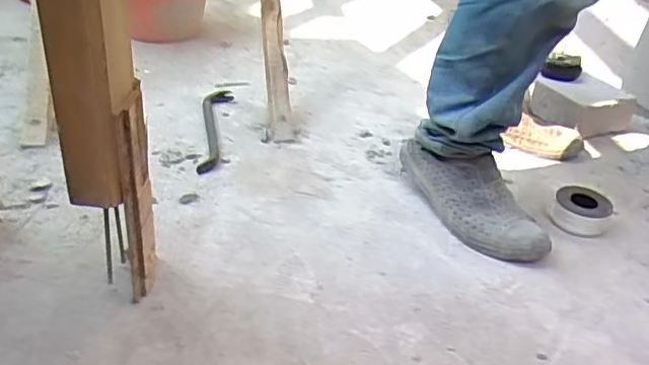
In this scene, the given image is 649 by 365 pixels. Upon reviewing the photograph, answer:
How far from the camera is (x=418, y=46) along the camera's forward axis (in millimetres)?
1548

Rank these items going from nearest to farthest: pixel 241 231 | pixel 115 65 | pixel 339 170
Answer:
pixel 115 65 < pixel 241 231 < pixel 339 170

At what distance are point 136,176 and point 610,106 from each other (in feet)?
3.002

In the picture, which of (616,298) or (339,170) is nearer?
(616,298)

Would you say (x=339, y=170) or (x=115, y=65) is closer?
(x=115, y=65)

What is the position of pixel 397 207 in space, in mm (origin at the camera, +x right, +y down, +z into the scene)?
(111, 38, 913)

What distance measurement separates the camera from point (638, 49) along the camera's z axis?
127.1 centimetres

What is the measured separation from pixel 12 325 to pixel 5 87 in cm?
67.5

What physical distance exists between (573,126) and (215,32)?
870mm

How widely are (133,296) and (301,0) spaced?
1.392 m

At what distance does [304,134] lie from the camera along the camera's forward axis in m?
1.094

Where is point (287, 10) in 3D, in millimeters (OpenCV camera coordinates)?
(-120, -557, 1929)

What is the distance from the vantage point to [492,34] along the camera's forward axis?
2.546 ft

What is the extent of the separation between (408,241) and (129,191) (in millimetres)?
398

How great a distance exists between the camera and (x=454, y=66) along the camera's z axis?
828mm

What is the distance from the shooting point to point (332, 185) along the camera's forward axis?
0.959 metres

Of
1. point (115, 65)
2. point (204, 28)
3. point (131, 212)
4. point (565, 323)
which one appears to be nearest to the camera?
point (115, 65)

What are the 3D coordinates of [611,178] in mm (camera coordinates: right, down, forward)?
(507, -6, 1050)

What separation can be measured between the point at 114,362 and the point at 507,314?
0.463m

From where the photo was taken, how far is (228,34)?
1.505m

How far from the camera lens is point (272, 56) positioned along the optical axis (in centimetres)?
109.5

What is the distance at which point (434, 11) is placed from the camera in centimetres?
194.9
